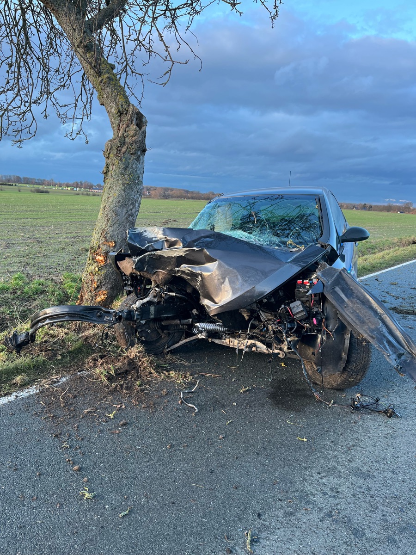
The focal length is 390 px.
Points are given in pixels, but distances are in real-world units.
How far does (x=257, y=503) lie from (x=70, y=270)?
7691 mm

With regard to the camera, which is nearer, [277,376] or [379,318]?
[379,318]

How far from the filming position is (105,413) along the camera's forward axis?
11.0 feet

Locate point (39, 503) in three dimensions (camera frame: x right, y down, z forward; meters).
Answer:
(-1.01, 1.35, 2.32)

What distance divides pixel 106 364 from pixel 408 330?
13.8 ft

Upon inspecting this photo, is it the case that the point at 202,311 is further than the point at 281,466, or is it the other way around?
the point at 202,311

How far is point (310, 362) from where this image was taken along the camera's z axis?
3756mm

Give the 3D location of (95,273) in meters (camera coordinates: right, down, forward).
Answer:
(-1.59, -0.06, 5.50)

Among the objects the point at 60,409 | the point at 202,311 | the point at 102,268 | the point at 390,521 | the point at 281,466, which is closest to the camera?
the point at 390,521

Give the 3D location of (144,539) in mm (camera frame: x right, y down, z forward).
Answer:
(-339, 1400, 2074)

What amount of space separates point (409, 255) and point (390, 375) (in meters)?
11.8

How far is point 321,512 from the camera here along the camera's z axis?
2328 mm

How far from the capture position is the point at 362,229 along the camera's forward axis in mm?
4707

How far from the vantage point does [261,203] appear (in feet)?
17.3

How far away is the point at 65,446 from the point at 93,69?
17.2 ft

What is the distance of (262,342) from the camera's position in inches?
145

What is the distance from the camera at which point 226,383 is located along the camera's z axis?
3.98 meters

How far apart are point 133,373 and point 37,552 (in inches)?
83.4

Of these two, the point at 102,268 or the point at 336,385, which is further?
the point at 102,268

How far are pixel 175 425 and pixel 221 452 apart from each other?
499mm

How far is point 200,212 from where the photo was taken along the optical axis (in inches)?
234

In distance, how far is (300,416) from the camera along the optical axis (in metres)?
3.42

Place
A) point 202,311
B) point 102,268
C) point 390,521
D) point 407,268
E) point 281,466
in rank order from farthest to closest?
point 407,268
point 102,268
point 202,311
point 281,466
point 390,521
